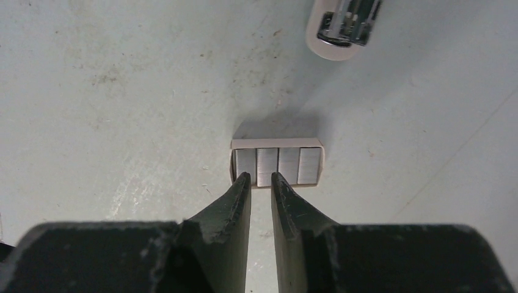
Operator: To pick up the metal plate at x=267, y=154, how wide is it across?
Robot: 12 millimetres
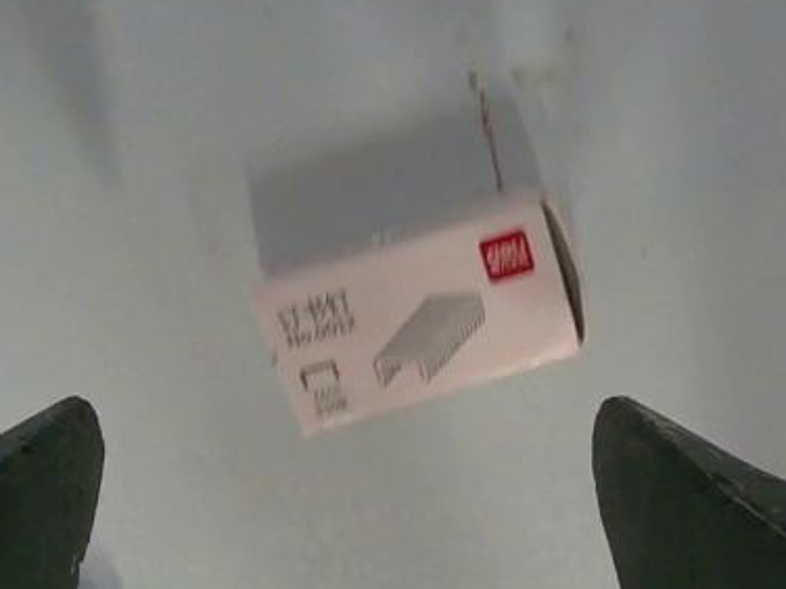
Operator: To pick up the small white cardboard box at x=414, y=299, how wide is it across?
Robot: 57 millimetres
